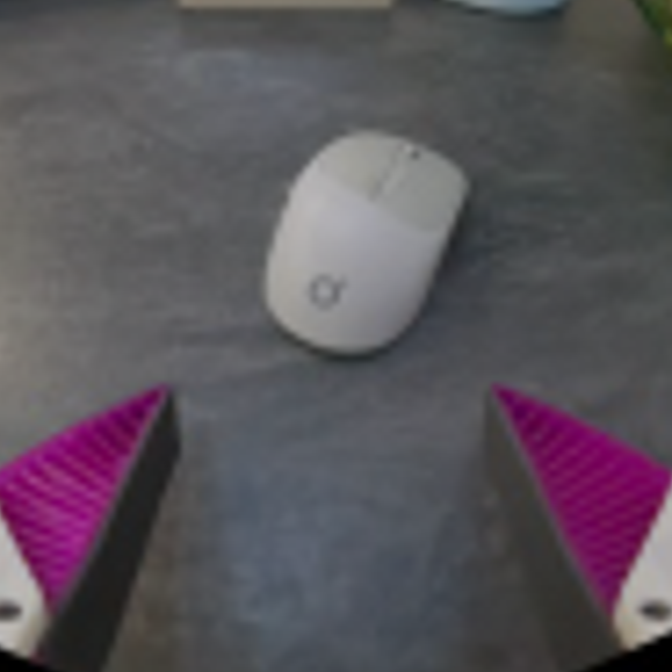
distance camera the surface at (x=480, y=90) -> 328mm
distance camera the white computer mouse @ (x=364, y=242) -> 223mm
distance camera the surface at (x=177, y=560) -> 196mm
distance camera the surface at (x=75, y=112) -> 300mm
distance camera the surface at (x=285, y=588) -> 194mm
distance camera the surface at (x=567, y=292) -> 260mm
